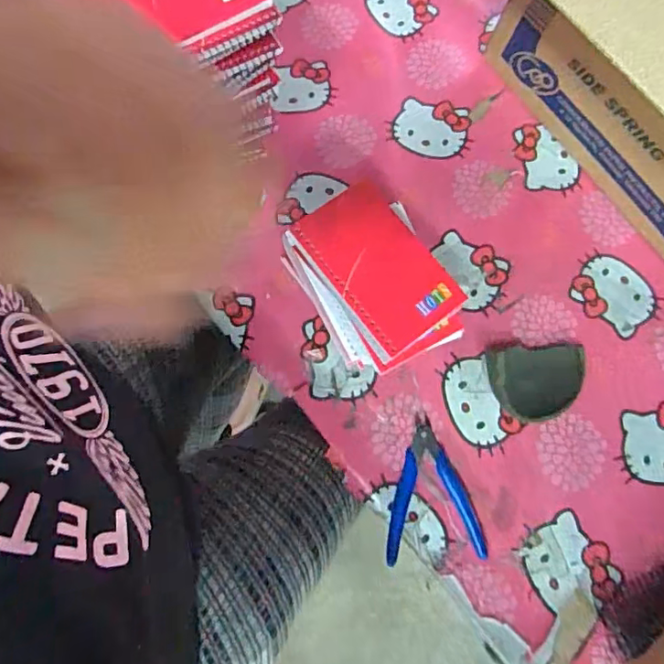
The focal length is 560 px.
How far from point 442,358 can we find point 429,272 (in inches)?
4.97

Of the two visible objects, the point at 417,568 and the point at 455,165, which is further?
the point at 417,568

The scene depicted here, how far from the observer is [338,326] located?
1.619 ft

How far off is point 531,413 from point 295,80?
0.42m

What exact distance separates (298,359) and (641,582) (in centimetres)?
34.7

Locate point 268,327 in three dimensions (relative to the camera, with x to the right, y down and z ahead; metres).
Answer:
(-0.061, -0.008, 0.535)

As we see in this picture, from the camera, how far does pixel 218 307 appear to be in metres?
0.54

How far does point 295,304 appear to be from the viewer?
546 mm

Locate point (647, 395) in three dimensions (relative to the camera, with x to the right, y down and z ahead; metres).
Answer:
(0.297, 0.056, 0.550)

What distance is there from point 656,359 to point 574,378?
0.10 m

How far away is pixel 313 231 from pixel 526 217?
0.26 metres

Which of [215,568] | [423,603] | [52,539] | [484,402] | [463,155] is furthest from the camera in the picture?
[423,603]

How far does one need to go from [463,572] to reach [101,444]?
342 mm

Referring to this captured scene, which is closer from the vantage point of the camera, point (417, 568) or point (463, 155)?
point (463, 155)

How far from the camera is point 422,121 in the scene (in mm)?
596

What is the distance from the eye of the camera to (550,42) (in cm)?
52.8

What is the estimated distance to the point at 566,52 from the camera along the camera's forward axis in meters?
0.52

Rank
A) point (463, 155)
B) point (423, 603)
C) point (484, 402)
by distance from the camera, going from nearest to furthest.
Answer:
point (484, 402) < point (463, 155) < point (423, 603)

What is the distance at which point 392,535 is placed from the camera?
51.2 cm

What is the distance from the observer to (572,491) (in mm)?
525

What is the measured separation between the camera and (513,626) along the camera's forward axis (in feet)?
1.64

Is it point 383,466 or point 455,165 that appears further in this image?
point 455,165

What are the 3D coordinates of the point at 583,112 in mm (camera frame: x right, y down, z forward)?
(252, -223, 544)
